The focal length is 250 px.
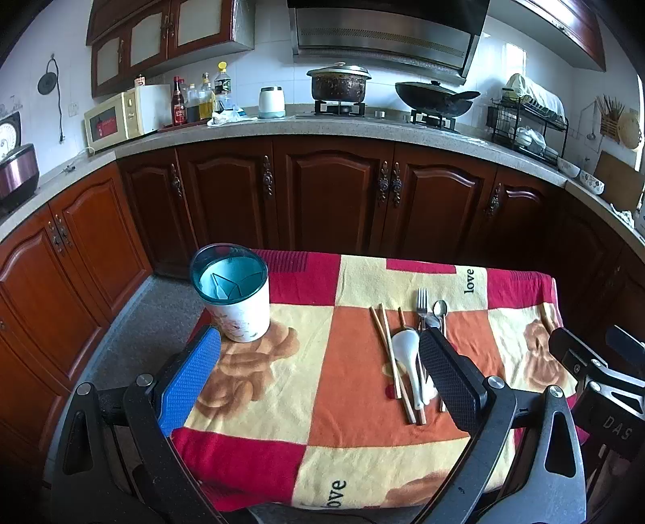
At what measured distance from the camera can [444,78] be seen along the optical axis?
2.963 feet

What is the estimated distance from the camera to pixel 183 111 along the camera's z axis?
3.031ft

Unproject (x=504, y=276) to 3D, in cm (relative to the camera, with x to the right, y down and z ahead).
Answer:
(43.6, 3.2, 46.7)

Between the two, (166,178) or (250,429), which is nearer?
(250,429)

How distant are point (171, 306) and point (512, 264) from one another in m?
1.689

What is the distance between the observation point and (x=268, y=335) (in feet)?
1.382

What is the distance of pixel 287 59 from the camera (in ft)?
3.163

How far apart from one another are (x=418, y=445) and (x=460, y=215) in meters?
0.806

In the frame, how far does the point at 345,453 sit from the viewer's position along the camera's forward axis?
259 millimetres

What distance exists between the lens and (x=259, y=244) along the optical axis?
39.95 inches

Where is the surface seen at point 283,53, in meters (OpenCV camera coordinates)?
(-0.185, -1.092, 0.944)

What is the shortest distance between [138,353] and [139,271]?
46.2 cm

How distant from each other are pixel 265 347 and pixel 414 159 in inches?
27.86

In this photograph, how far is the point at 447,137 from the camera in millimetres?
638

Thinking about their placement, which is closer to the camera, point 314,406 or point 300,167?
point 314,406

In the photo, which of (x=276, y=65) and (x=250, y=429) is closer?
(x=250, y=429)

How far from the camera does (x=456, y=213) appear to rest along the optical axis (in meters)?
0.812
